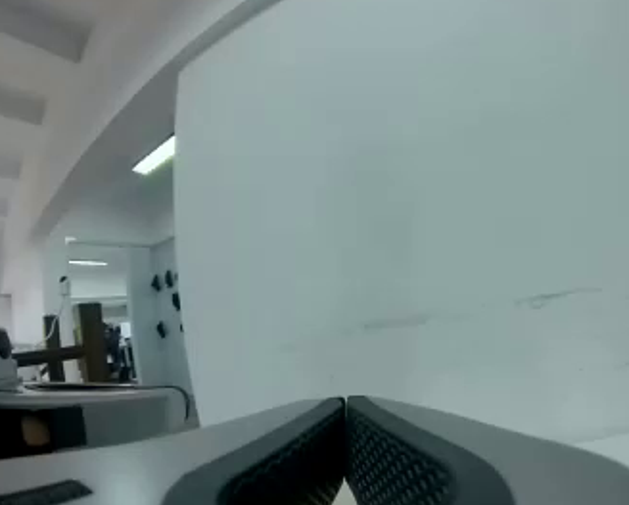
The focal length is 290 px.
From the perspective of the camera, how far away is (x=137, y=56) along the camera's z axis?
1.265m

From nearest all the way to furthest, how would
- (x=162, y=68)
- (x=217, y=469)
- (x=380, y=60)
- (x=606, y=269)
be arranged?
(x=217, y=469) → (x=606, y=269) → (x=380, y=60) → (x=162, y=68)

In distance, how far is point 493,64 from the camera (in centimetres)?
50.2

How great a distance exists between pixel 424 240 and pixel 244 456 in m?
0.567

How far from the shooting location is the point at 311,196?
73.0 centimetres

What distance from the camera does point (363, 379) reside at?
24.33 inches

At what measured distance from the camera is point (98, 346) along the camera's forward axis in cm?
174.7

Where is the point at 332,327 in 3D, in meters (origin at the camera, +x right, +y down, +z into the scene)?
(0.041, 0.177, 0.671)

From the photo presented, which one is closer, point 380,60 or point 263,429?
point 263,429

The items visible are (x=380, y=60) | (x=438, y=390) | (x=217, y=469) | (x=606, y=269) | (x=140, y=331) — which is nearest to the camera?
(x=217, y=469)

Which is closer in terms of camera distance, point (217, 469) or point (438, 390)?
point (217, 469)

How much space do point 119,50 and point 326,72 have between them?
4.305ft

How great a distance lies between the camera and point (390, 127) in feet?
2.058

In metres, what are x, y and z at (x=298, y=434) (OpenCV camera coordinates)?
(-0.006, 0.057, 0.083)

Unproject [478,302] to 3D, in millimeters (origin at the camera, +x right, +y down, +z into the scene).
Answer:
(317, 99, 504)

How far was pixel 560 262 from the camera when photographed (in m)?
0.423

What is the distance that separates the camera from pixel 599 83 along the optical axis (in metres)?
0.378

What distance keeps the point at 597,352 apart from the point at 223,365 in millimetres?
956

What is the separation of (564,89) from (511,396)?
0.645 m

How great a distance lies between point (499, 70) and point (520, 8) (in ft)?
0.672

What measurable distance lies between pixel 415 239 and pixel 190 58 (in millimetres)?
1251

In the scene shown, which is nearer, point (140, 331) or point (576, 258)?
point (576, 258)

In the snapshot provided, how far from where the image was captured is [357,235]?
0.654 m
